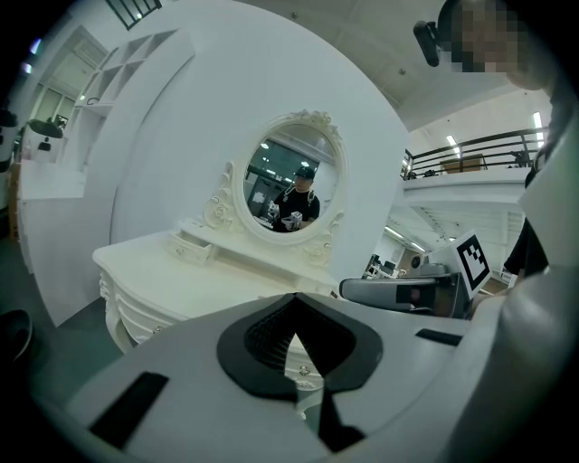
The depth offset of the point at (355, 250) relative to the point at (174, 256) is 35.6 cm.
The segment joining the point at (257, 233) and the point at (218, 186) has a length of 29.1 cm.
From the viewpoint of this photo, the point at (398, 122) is 69.6 cm away.
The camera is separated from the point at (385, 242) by 368.5 cm.
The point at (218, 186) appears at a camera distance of 58.4 cm.
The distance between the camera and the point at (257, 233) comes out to 62.8 cm.
